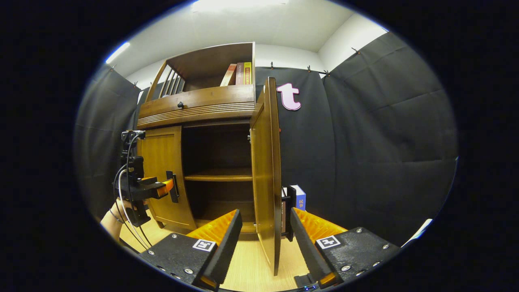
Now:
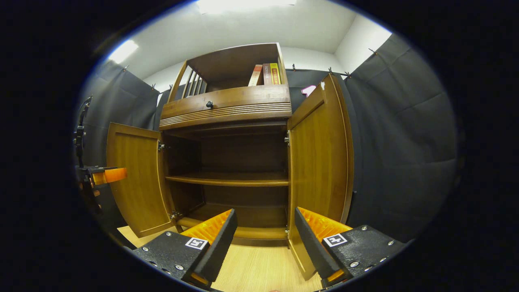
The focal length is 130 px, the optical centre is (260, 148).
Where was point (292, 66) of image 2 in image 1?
[271, 64]
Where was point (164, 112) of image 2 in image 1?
[141, 112]
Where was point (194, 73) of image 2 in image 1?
[173, 71]
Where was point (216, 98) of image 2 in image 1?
[188, 98]
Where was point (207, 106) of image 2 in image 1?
[179, 106]
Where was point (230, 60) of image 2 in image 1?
[208, 59]
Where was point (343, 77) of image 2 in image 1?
[321, 75]
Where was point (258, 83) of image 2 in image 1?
[230, 83]
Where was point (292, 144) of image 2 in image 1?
[253, 142]
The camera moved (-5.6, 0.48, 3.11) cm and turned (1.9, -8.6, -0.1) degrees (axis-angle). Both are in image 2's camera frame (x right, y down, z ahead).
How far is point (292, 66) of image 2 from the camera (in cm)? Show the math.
Match in image 1: (271, 64)
Lens distortion: too large to triangulate
Depth by eye ≈ 102.4 cm
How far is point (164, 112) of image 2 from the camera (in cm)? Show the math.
Match in image 1: (141, 112)
Lens distortion: too large to triangulate
Depth by eye ≈ 46.9 cm
